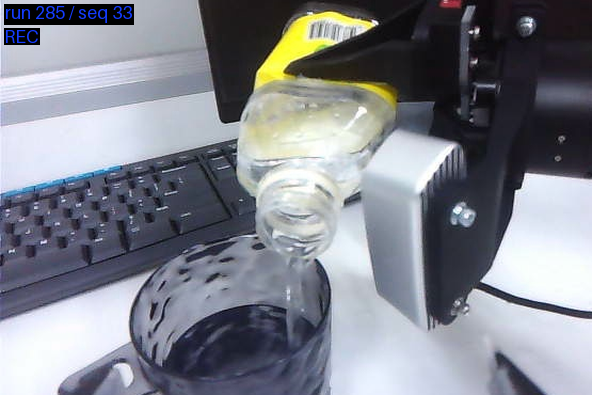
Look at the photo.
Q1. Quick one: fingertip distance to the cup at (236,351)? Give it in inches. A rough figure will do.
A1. 6 in

